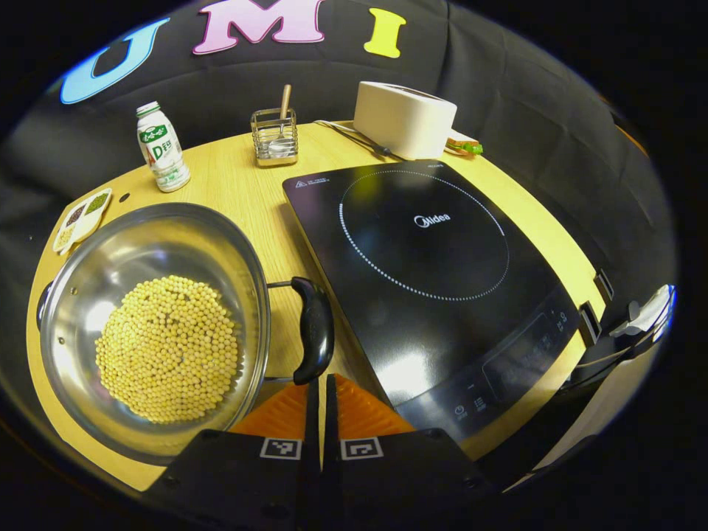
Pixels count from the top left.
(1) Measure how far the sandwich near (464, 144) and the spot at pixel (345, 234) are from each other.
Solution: 45.3 centimeters
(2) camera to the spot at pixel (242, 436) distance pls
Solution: 5.6 centimeters
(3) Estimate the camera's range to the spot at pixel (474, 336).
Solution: 16.8 centimeters
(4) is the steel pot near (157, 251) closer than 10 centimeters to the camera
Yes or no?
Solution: no
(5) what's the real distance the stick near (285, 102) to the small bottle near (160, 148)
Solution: 24.2 centimeters
